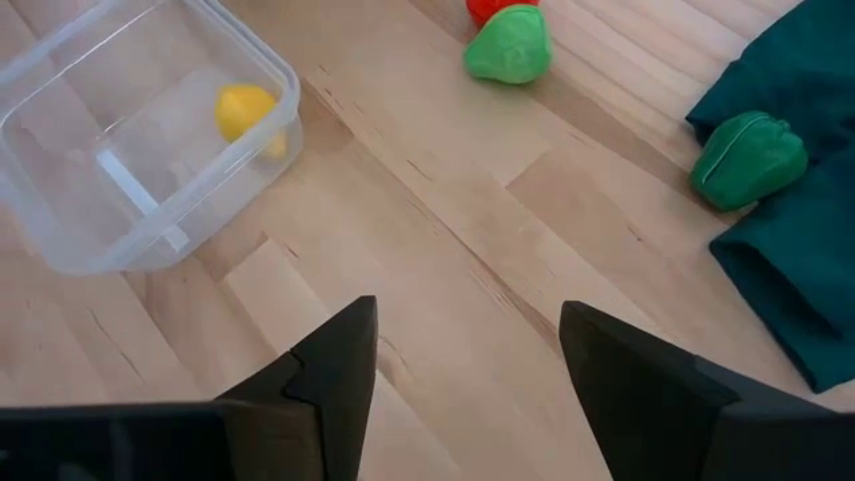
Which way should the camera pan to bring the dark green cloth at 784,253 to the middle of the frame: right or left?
right

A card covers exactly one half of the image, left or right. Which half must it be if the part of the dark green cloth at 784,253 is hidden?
right

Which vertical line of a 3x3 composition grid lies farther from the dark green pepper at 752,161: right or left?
left

